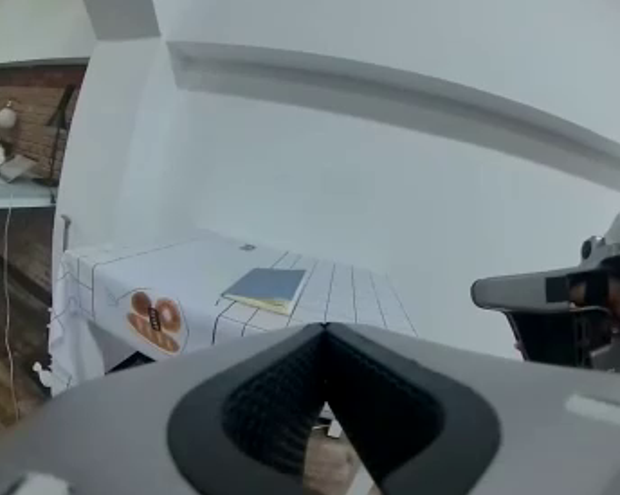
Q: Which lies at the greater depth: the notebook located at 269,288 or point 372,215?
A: point 372,215
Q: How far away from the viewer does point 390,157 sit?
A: 95.2 centimetres
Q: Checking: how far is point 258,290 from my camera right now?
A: 63.1 centimetres
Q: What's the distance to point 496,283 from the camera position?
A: 20.3 centimetres
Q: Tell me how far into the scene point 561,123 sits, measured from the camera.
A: 73.1 centimetres
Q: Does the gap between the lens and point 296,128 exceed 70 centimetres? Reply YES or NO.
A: YES
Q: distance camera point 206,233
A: 104.2 centimetres
